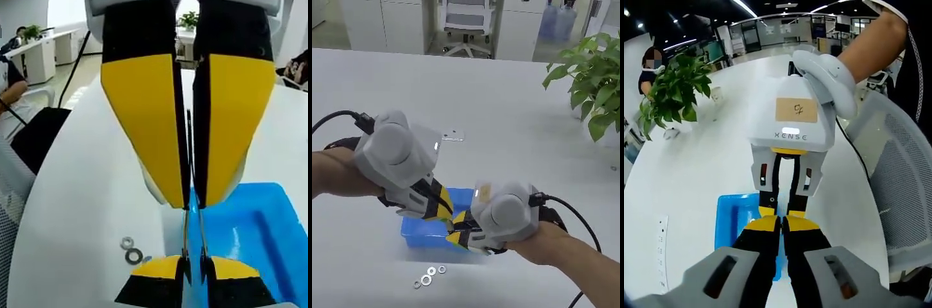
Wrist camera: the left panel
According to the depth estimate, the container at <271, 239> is nineteen centimetres from the camera.
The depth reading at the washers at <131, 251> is twenty centimetres.
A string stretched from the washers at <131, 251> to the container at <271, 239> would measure seventeen centimetres.
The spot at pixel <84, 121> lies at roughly forty centimetres from the camera.
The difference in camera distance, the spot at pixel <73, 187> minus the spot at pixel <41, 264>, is nine centimetres.
